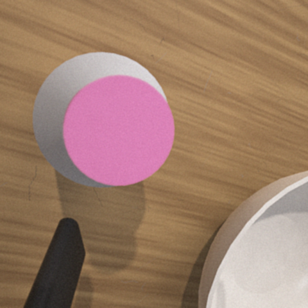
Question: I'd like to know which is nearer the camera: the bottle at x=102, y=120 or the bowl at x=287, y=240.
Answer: The bottle.

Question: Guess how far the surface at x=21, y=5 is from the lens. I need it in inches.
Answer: 6.5in.

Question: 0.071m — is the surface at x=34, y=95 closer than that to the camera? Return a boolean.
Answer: False

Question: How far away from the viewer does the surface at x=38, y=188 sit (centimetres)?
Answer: 18.3cm.

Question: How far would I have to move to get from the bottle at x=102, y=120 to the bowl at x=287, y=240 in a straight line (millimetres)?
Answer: 217mm.

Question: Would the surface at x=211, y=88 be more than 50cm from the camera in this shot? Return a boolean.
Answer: False

